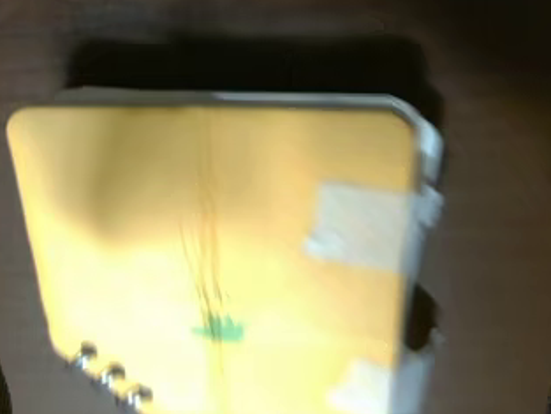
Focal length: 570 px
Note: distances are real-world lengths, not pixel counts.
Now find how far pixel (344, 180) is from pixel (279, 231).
My estimate is 0.017 m.
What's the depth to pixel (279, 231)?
Pixel (279, 231) sits about 0.113 m away.
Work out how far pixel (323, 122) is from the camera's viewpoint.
0.105 m, roughly.
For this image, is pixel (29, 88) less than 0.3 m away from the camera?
Yes
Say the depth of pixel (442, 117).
Estimated at 0.118 m.
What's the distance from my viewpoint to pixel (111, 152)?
The camera is 0.111 m from pixel (111, 152).
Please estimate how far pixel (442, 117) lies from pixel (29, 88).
I get 0.091 m.
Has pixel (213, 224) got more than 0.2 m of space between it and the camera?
No
